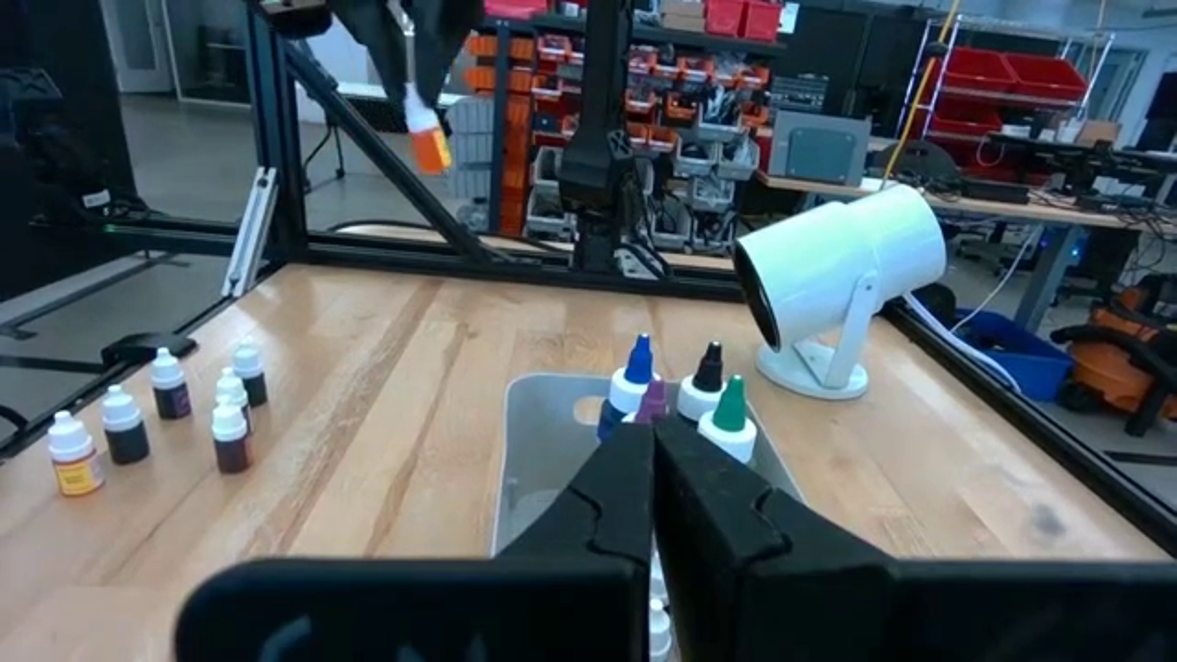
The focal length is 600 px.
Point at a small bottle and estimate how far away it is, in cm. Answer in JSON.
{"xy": [70, 442], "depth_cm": 31.7}
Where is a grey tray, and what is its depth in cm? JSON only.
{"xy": [548, 438], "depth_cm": 35.5}
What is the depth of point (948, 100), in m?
3.71
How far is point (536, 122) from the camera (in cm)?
231.5
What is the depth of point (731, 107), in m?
2.12
